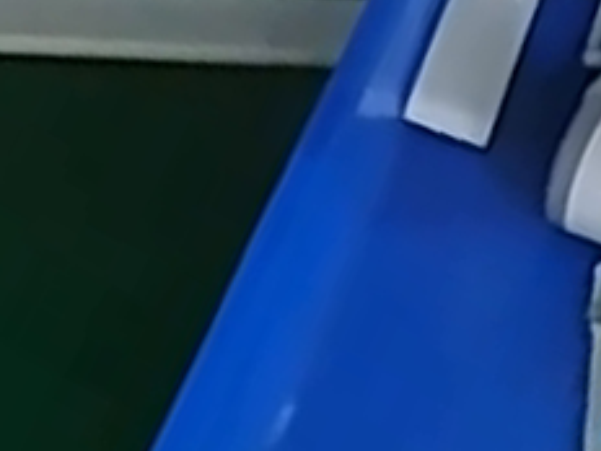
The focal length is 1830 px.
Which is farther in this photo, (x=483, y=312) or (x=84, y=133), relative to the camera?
(x=84, y=133)

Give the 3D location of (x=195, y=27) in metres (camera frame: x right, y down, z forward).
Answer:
(-0.048, -0.091, 0.844)

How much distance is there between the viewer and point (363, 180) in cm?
77.1

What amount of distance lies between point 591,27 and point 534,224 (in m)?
0.123

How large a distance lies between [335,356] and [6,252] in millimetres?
181

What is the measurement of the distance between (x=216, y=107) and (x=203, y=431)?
0.816 feet

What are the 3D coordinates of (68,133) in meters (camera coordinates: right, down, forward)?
(-0.103, -0.041, 0.825)

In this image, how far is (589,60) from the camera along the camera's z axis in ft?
2.641

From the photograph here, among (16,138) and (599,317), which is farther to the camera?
(16,138)

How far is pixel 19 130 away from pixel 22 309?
0.261ft

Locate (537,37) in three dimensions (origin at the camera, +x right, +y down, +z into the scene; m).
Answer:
(0.108, -0.085, 0.823)

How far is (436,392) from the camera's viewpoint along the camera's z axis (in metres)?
0.711

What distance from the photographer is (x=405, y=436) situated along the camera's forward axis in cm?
69.4

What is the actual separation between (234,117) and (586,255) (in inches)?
7.20

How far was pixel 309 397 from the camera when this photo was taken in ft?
2.310

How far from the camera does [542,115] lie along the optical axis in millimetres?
800

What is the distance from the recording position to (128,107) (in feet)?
2.716

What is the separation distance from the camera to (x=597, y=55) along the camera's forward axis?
80.3cm

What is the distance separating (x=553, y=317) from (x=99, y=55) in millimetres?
245

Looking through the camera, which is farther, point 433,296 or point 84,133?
point 84,133

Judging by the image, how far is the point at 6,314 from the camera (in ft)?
2.689
